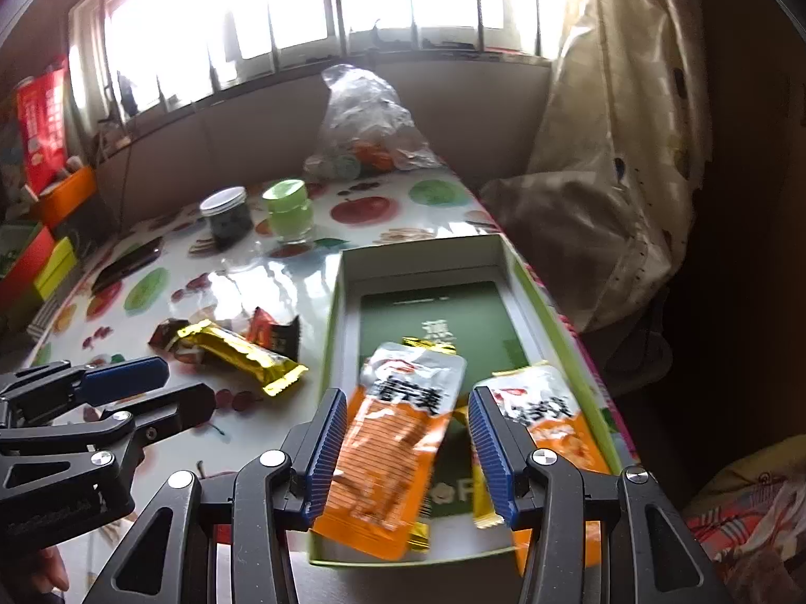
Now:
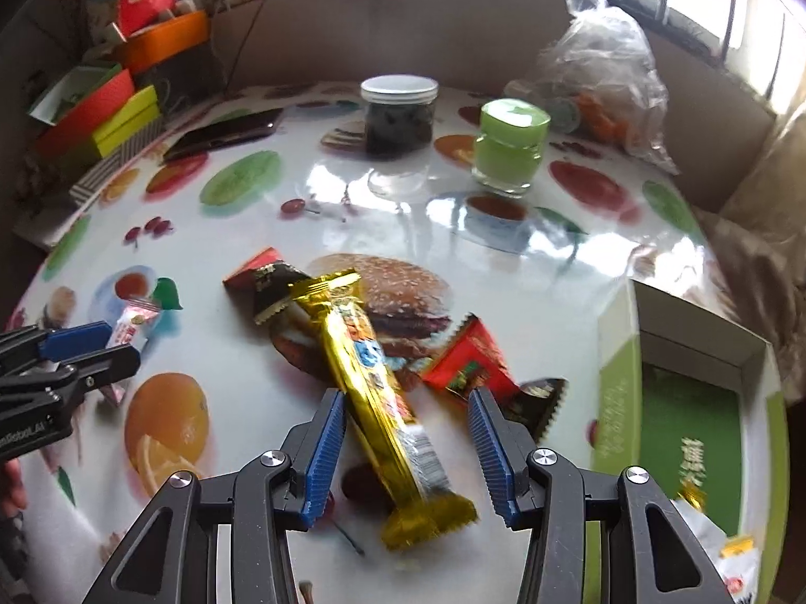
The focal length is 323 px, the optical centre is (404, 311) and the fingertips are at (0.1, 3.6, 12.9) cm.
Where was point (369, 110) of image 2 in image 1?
[210, 221]
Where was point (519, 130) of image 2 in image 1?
[284, 200]
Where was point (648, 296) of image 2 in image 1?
[362, 254]
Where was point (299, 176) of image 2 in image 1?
[179, 277]
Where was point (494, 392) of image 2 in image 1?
[268, 333]
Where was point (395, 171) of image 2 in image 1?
[234, 254]
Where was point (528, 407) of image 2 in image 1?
[282, 333]
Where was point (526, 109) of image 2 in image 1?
[291, 184]
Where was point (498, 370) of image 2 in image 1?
[269, 323]
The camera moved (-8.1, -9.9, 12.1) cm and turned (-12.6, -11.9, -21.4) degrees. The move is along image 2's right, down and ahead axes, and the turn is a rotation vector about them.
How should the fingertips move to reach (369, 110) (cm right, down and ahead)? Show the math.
Same point in image 1: (210, 221)
Lens distortion: too large to triangulate
Depth by eye: about 25.1 cm
Right of the camera: about -3.1 cm
Down from the camera: about -18.3 cm
Offset = (right, down, depth) - fingertips = (-3.1, -18.3, 25.1) - (0.1, 3.6, 12.9) = (-3.2, -21.9, 12.2) cm
Between the fingers? no
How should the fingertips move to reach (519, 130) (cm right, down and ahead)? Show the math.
Same point in image 1: (284, 200)
Lens distortion: too large to triangulate
Depth by eye: about 18.9 cm
Right of the camera: about 8.0 cm
Down from the camera: about -12.6 cm
Offset = (right, down, depth) - fingertips = (8.0, -12.6, 18.9) - (0.1, 3.6, 12.9) = (7.9, -16.2, 6.0) cm
Between the fingers? no
